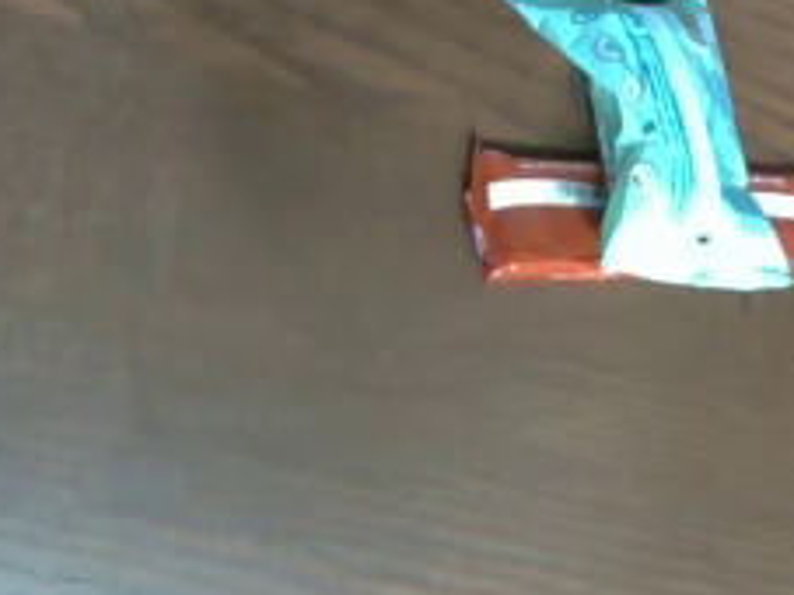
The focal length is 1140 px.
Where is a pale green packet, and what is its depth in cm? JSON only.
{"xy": [690, 232], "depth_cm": 37.6}
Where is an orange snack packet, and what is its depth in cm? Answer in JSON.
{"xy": [533, 194], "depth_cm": 40.2}
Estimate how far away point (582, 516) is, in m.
0.430
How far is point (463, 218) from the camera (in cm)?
41.4
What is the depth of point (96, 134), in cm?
37.4
